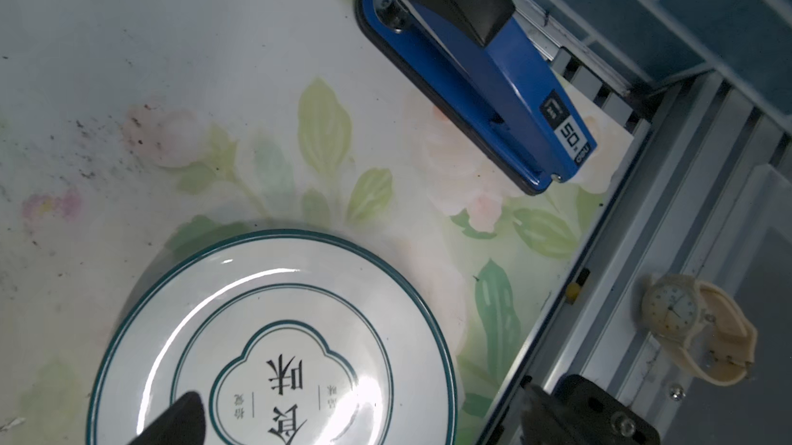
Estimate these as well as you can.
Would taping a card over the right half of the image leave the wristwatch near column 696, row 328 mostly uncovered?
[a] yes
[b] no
b
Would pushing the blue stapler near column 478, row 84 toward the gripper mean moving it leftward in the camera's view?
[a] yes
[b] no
a
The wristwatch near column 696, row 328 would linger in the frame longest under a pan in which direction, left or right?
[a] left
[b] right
b
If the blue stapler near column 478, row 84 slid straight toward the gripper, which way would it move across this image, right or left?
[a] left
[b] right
a
